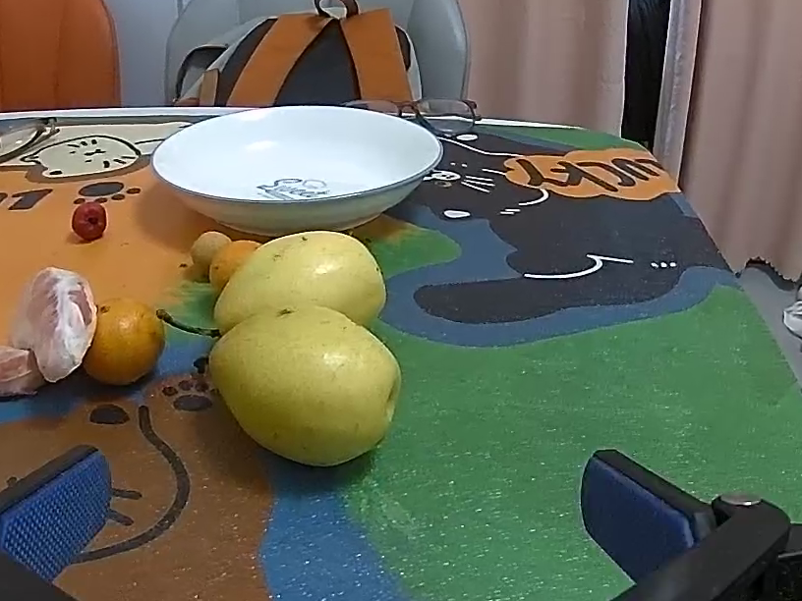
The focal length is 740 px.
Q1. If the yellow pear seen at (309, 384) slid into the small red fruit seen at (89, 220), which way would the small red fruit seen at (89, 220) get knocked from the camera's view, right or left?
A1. left

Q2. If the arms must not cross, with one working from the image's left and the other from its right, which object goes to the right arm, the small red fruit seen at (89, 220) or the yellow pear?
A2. the yellow pear

